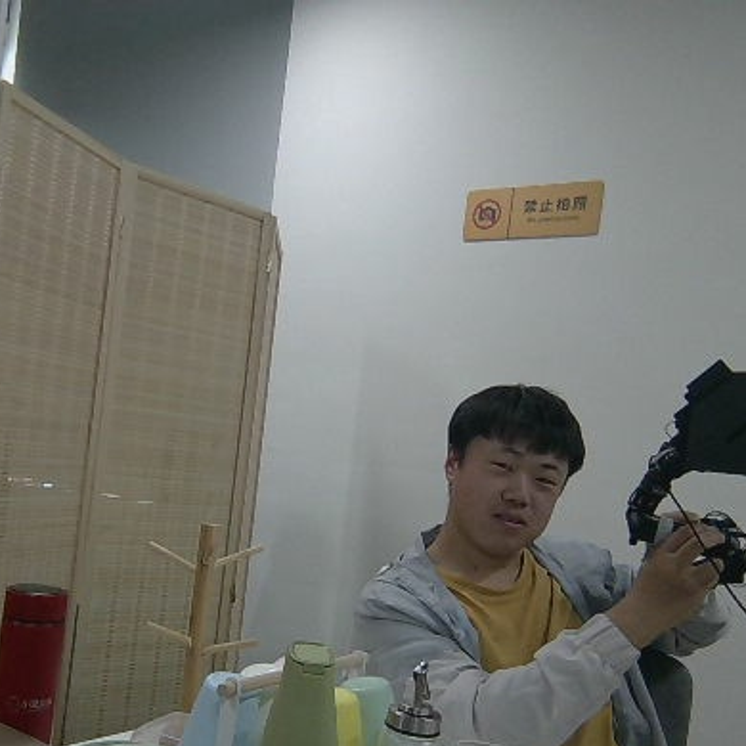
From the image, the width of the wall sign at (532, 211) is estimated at 15.5 cm.
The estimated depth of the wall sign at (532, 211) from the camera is 252.6 cm.
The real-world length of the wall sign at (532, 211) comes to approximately 38.5 cm.
